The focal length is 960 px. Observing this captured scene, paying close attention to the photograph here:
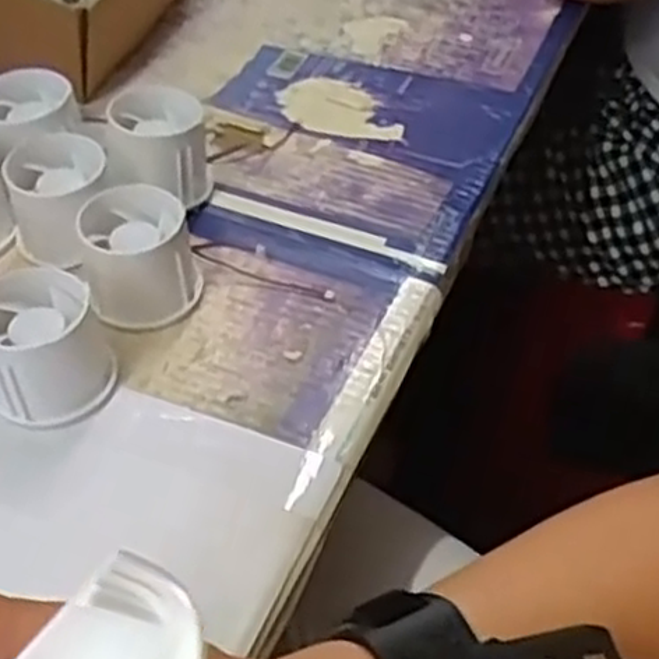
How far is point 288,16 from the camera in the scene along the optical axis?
69.4 cm

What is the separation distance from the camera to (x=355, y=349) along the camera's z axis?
0.474 meters

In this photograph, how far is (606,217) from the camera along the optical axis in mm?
800

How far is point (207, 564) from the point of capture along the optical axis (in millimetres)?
412

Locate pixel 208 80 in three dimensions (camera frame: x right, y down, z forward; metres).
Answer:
(-0.080, -0.166, 0.644)

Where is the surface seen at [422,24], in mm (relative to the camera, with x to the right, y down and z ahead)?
(67, -218, 686)

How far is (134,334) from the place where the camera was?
484 millimetres

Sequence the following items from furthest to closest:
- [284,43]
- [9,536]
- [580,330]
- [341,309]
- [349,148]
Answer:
1. [580,330]
2. [284,43]
3. [349,148]
4. [341,309]
5. [9,536]

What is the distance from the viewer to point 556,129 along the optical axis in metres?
0.808

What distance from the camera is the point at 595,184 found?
80.3 centimetres

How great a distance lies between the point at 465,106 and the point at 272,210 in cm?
15.7

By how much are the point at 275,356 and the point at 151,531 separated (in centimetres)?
10.5

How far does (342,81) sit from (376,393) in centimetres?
26.4

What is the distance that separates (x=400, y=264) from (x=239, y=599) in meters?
0.200

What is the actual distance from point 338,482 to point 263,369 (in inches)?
2.86

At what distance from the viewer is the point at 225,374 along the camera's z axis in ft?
1.530

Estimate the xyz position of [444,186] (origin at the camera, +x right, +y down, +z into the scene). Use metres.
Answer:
(0.067, -0.084, 0.559)

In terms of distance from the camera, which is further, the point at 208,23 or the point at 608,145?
the point at 608,145

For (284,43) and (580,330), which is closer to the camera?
(284,43)

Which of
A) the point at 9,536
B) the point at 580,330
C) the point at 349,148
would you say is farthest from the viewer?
the point at 580,330

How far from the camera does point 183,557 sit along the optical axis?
0.414 m

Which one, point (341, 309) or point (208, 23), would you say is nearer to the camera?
point (341, 309)

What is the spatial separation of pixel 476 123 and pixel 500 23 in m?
0.124
